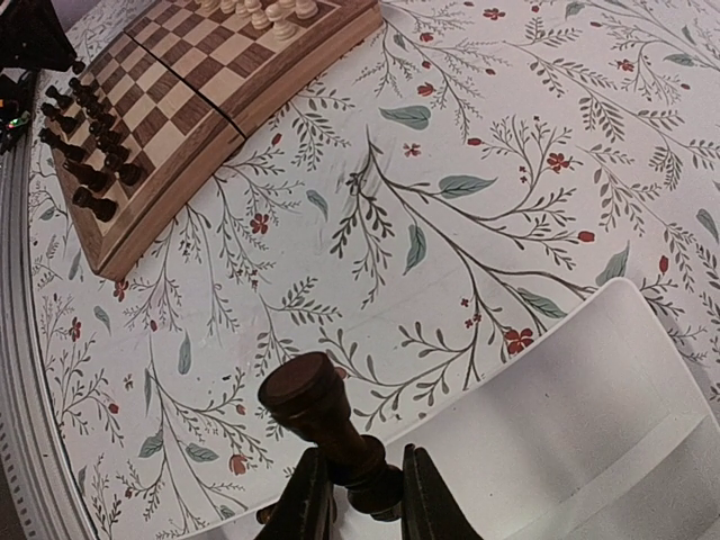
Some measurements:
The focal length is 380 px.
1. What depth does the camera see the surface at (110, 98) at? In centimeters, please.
~28.4 centimeters
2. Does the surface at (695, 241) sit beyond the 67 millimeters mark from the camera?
yes
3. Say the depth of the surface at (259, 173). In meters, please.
~0.240 meters
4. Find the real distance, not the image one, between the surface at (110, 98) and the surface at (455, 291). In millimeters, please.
~344 millimeters
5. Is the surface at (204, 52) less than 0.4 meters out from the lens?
yes
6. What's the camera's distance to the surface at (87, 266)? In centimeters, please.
~26.0 centimeters
